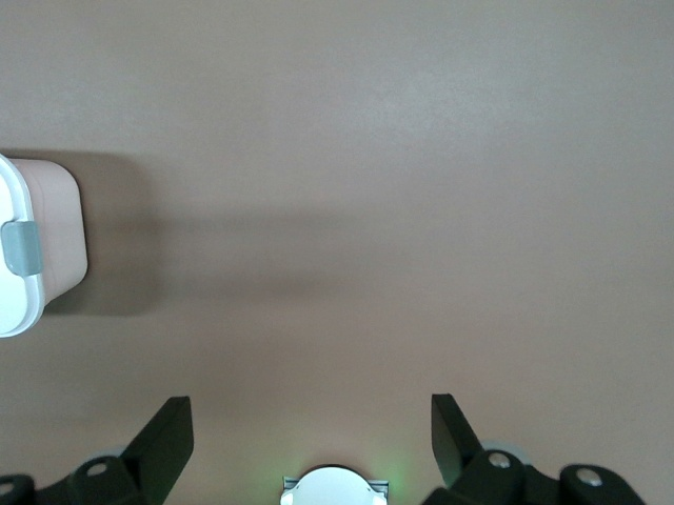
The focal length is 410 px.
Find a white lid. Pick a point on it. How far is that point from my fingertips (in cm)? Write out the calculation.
Where the fingertips would meet: at (312, 402), depth ≈ 16.4 cm
White lid: at (22, 291), depth ≈ 47.0 cm
Forward = object depth - fingertip depth = 47.0 - 16.4 = 30.6 cm
Right of the fingertips ≈ -35.8 cm
Down from the fingertips ≈ -1.6 cm
Straight-line distance = √(forward² + right² + down²) = √(30.6² + (-35.8)² + (-1.6)²) = 47.1 cm
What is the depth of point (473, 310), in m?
0.625
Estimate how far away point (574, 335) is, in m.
0.626
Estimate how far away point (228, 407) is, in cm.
69.1
